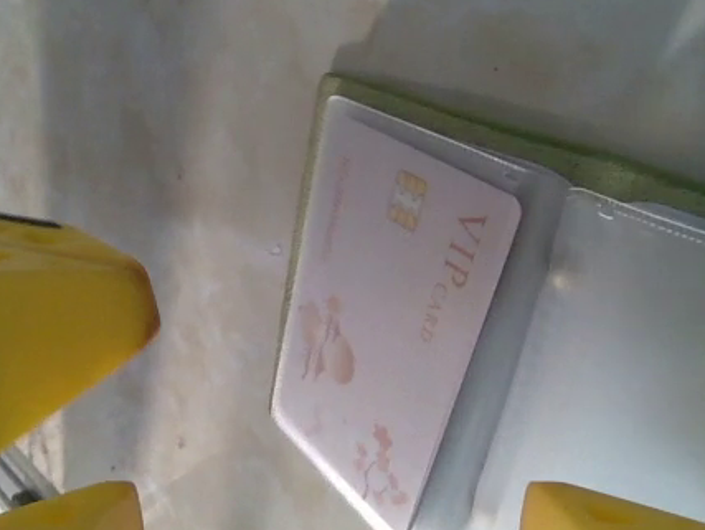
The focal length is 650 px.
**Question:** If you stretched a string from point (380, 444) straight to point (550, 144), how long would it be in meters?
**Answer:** 0.078

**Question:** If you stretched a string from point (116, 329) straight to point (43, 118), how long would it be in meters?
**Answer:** 0.238

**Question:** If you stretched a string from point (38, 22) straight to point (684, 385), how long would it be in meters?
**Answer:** 0.311

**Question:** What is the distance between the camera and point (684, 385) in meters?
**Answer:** 0.114

